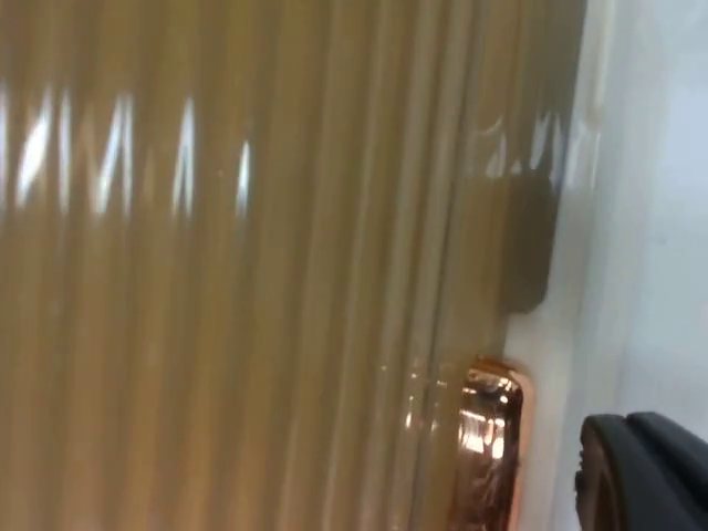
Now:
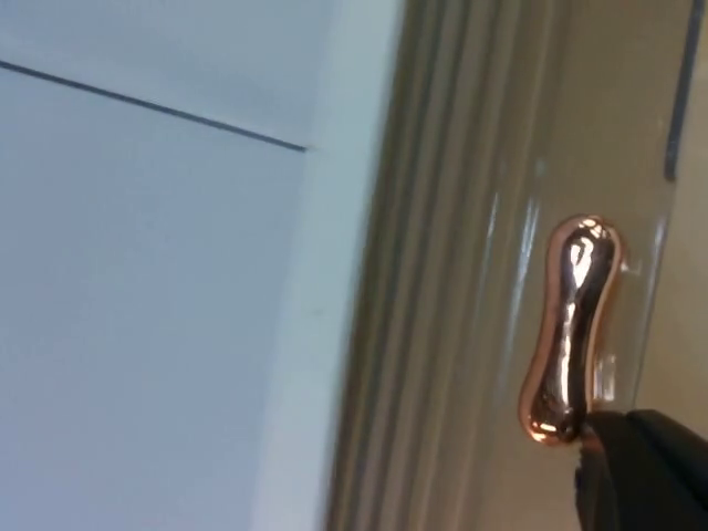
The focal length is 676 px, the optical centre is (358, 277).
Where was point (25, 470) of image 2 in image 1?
out of view
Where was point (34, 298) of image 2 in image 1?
out of view
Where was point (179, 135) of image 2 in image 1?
out of view
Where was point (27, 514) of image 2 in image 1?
out of view
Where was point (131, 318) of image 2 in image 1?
out of view
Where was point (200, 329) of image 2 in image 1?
out of view
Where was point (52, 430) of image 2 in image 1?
out of view
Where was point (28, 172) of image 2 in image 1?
out of view
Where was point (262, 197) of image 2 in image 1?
out of view
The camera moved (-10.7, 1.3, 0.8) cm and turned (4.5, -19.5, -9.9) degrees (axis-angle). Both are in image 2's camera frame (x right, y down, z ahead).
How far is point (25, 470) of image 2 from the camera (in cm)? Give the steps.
Match in image 1: out of view, so can't triangulate
Depth by eye ≈ 41.1 cm
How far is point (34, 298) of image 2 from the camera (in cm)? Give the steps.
Match in image 1: out of view, so can't triangulate
Depth by eye ≈ 37.9 cm
